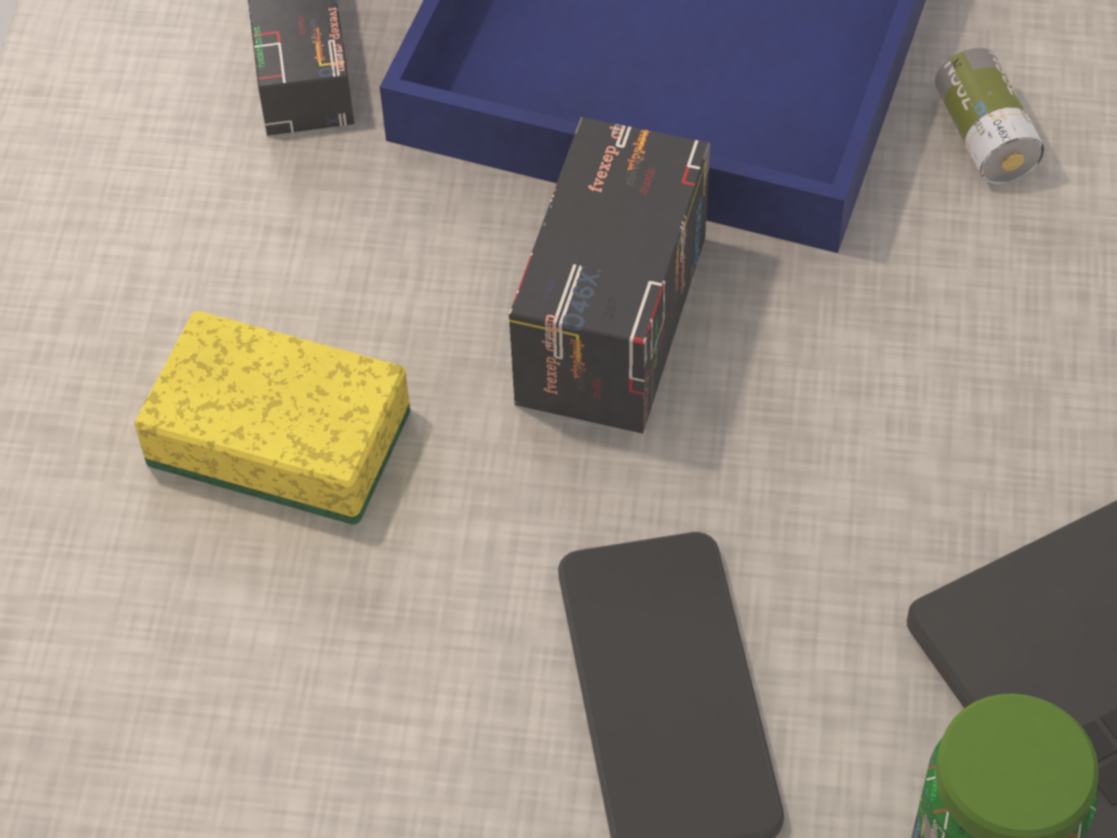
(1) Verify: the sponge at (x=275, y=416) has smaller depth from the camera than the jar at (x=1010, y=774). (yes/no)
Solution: no
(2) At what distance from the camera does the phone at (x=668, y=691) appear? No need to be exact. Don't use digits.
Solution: one thousand fourteen millimetres
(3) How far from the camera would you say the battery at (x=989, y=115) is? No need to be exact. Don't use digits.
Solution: one thousand one hundred sixty millimetres
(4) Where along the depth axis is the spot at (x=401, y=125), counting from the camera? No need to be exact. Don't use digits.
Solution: one thousand one hundred eighty-six millimetres
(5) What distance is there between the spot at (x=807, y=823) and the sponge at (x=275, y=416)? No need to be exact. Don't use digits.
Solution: two hundred ninety-three millimetres
